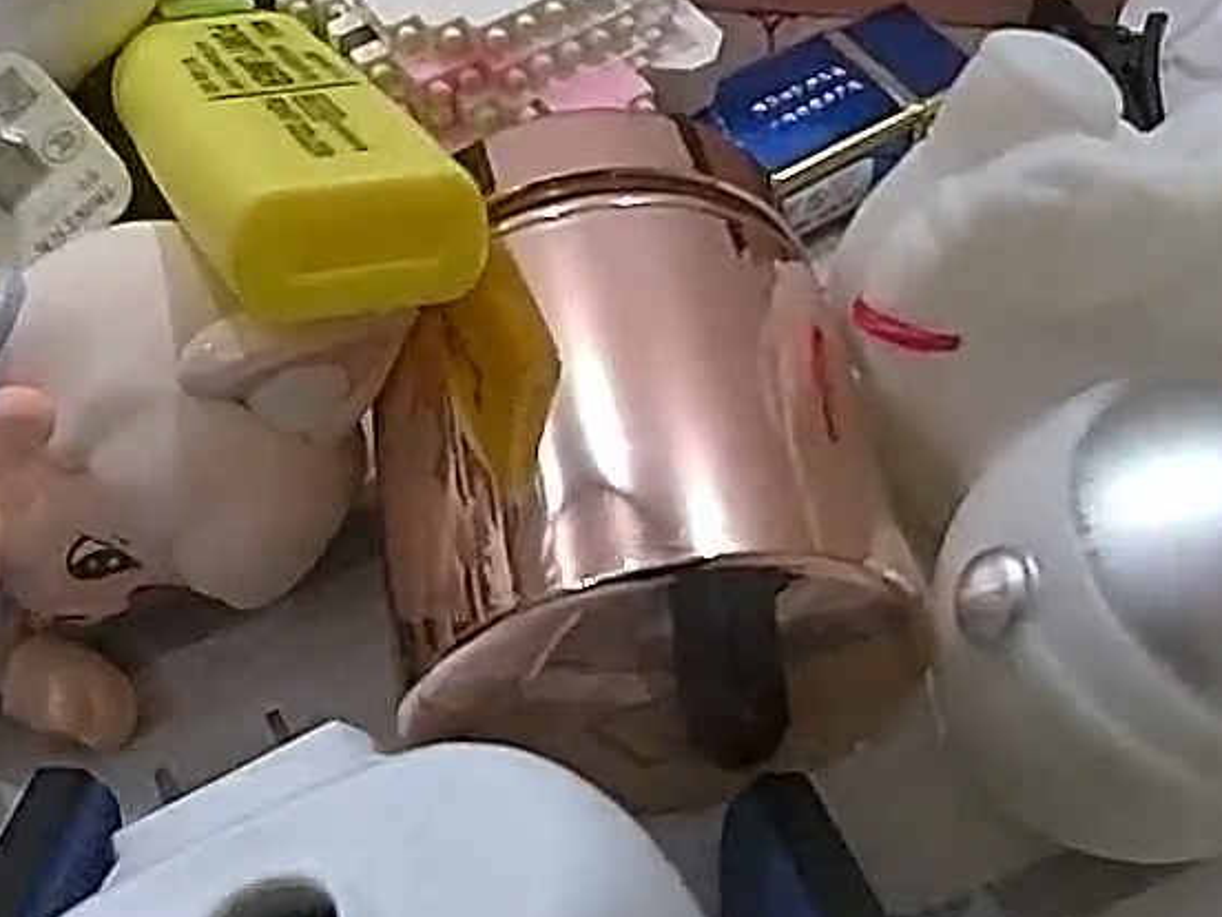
### Which direction, right or left, should a viewer glance to move from the yellow highlighter seen at (x=297, y=178) over to the copper cup seen at (x=654, y=579) in this picture?
right

### Working leftmost-first in the camera view, which should be grasped before the other, the pig figurine seen at (x=149, y=437) or the copper cup seen at (x=654, y=579)?
the pig figurine

### If you slide a sheet of paper up over the printed photo from its bottom edge, which of the copper cup seen at (x=654, y=579) or the pig figurine seen at (x=149, y=437) gets hidden first?
the copper cup

